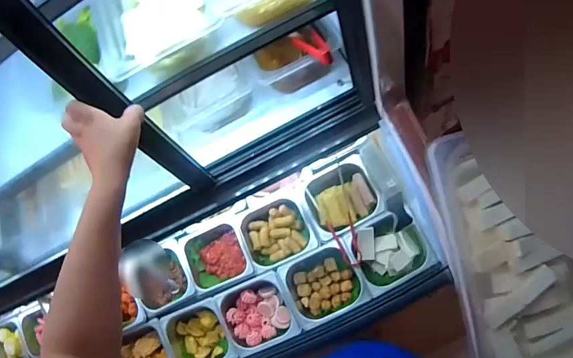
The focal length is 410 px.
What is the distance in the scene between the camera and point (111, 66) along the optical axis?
50.3 cm

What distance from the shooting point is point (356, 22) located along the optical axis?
527 mm

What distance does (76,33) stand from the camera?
1.810ft

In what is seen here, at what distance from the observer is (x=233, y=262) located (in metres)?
1.009

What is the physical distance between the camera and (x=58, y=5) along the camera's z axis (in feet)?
1.210

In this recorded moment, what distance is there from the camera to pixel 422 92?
0.785 metres

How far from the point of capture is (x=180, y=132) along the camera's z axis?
77.3cm

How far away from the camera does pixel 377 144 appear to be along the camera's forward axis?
0.923m
